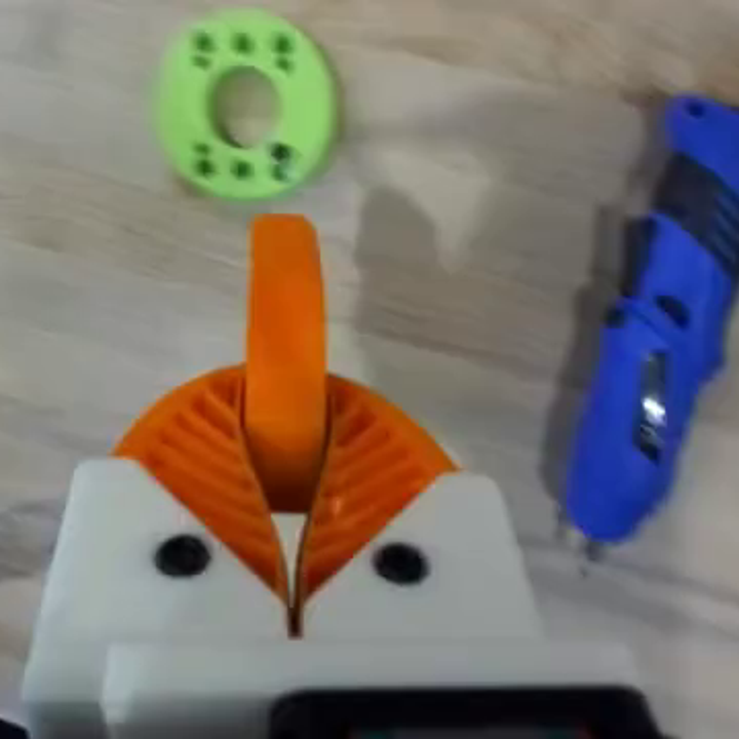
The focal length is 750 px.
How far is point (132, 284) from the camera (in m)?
0.413
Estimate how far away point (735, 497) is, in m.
0.382
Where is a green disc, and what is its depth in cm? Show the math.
Pixel: (237, 40)
Edge pixels: (157, 103), (335, 103)
Apparent size = 335 - 157 = 178 px
Real size ≈ 8.8 cm
Depth = focal length · real size / apparent size = 750 · 8.8 / 178 = 37.1 cm
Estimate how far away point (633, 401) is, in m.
0.341
